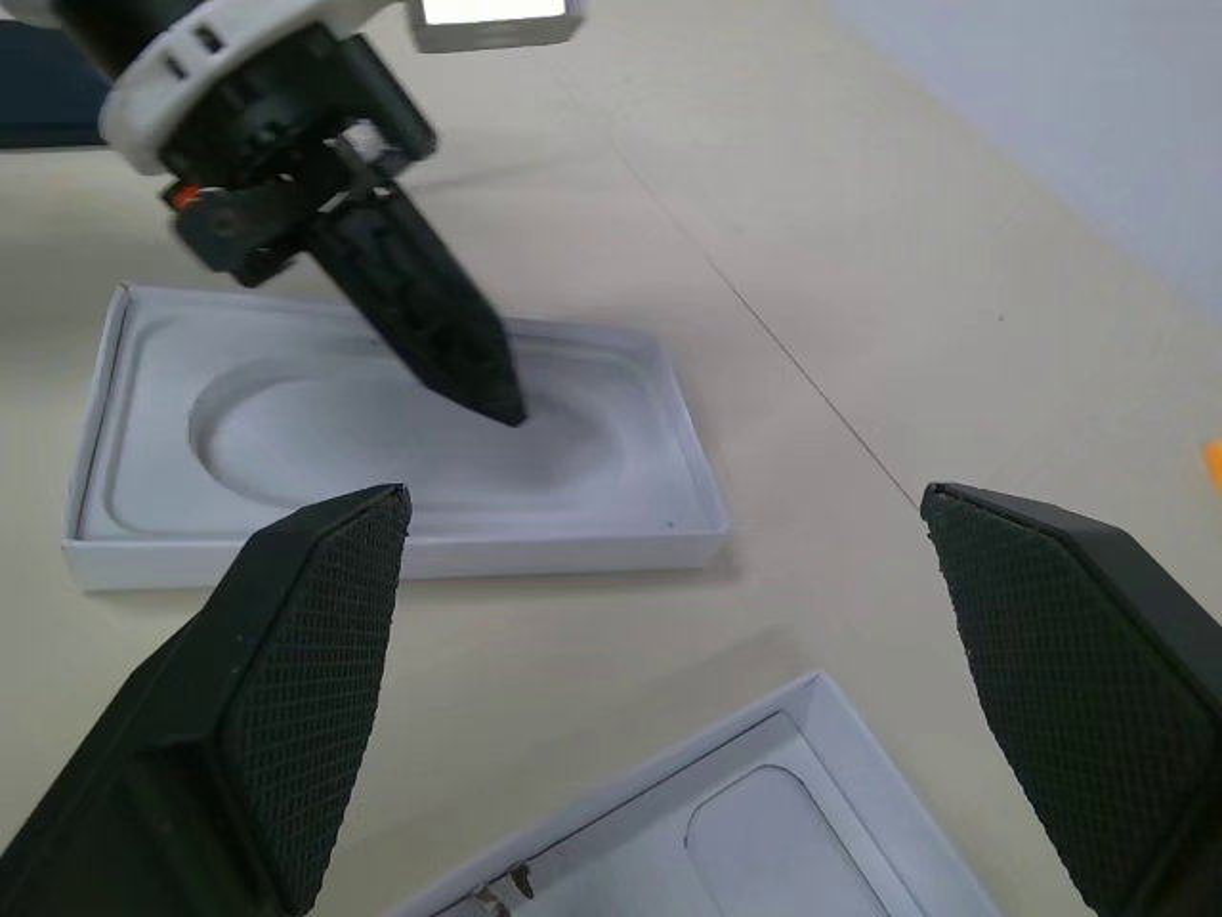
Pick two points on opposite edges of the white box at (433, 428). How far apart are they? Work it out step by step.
Physical span ≈ 18.7 cm
Endpoints: (83, 439), (690, 420)
Span in pixels = √((690 − 83)² + (439 − 420)²) = 607 px
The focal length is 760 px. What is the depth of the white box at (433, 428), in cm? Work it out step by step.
Distance = focal length × physical span ÷ span in pixels = 760 × 18.7 ÷ 607 = 23.4 cm
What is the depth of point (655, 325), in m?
0.32
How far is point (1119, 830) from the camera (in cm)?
6.5
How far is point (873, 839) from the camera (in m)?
0.20
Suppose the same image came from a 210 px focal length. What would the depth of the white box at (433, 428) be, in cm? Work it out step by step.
Distance = focal length × physical span ÷ span in pixels = 210 × 18.7 ÷ 607 = 6.5 cm
